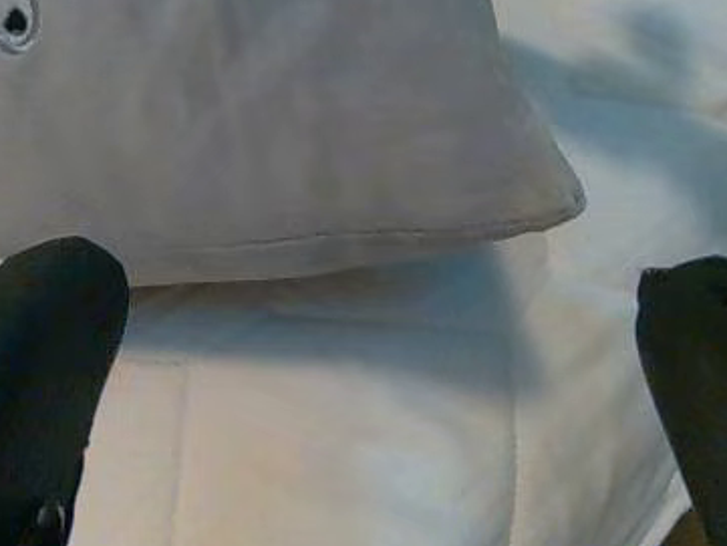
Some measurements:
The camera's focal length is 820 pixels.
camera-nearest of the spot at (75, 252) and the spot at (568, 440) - The spot at (75, 252)
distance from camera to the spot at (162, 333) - 12.4 in
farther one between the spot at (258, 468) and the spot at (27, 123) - The spot at (258, 468)
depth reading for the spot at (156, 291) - 12.8 in
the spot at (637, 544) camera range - 13.1 in
